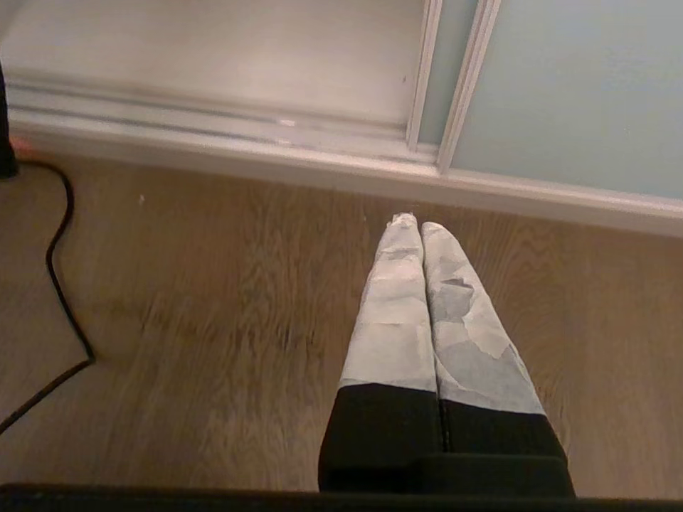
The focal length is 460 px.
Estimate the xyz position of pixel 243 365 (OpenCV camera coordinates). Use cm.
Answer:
(-13.8, 15.6, 66.6)

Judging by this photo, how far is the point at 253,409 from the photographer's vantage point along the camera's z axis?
2.102 ft

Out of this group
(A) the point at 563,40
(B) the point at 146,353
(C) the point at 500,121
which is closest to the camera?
(A) the point at 563,40

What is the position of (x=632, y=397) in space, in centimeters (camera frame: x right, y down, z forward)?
(41.7, 20.2, 62.2)

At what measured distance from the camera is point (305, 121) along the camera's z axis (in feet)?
2.423

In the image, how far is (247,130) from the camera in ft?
2.414

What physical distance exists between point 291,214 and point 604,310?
1.689ft

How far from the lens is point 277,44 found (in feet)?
2.591

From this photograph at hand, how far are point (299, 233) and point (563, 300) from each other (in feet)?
1.398

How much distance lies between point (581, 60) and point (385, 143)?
316 mm

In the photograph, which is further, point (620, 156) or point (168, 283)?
point (168, 283)

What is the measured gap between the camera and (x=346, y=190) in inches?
30.03

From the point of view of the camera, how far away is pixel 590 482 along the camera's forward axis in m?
0.580

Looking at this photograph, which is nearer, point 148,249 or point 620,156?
point 620,156

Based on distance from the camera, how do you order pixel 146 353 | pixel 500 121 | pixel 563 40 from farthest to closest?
pixel 146 353
pixel 500 121
pixel 563 40

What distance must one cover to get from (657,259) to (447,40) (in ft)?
1.675

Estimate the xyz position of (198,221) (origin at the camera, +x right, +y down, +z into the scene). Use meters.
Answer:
(-0.227, -0.055, 0.754)

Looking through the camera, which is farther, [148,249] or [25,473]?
[148,249]

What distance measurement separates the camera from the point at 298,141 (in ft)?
2.384

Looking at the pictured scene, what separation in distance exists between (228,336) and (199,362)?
0.052m

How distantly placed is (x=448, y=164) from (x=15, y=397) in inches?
26.95

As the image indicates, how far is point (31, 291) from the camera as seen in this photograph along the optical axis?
2.338ft

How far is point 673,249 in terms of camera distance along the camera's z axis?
2.349 ft
